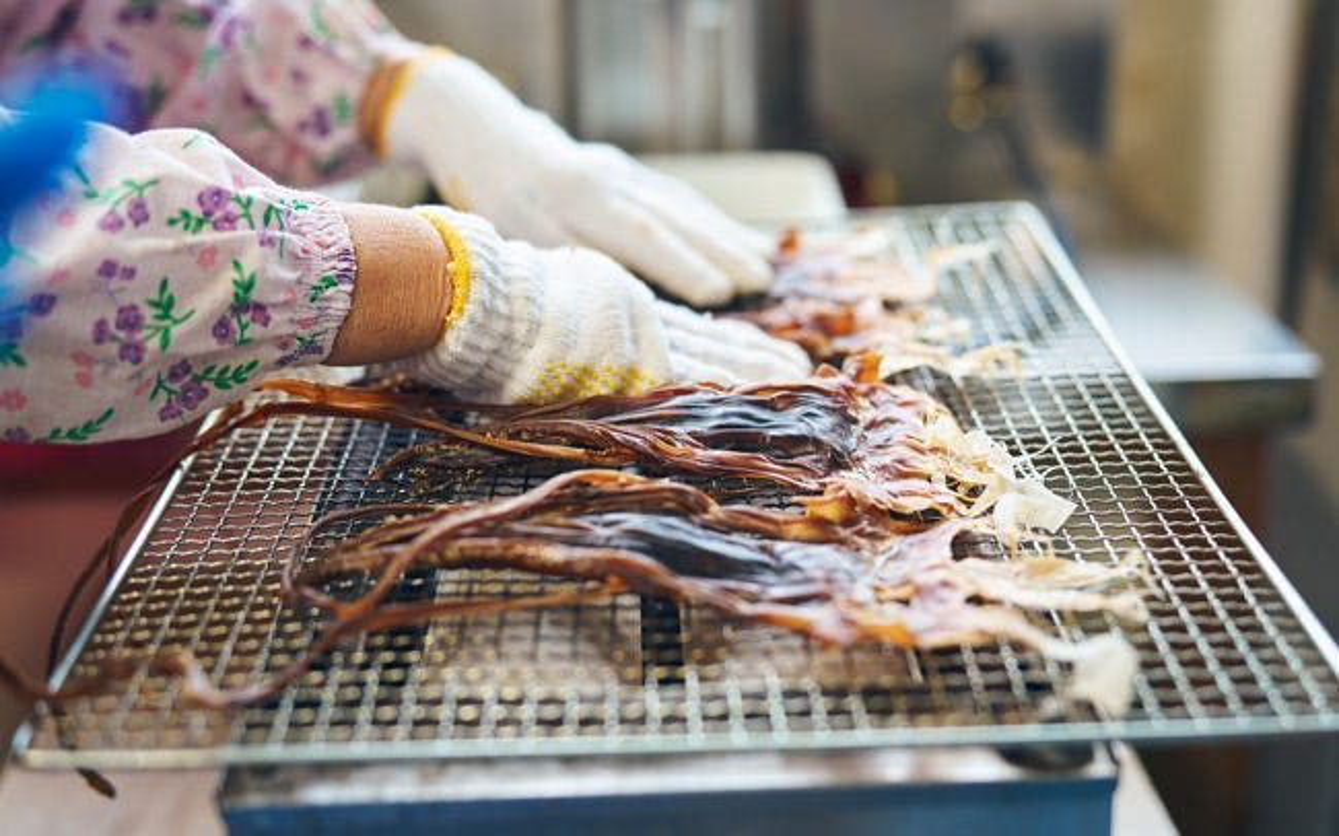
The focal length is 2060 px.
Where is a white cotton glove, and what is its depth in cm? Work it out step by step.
Pixel: (575, 326)
Edge pixels: (452, 305), (806, 367)
Apparent span = sqrt((806 - 452)**2 + (367 - 305)**2) = 359 px
Physical span ~ 15.5 cm
Depth = focal length * physical span / apparent span = 2060 * 15.5 / 359 = 88.9 cm
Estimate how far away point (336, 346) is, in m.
0.853
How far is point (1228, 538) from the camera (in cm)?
82.3
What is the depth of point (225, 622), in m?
0.790
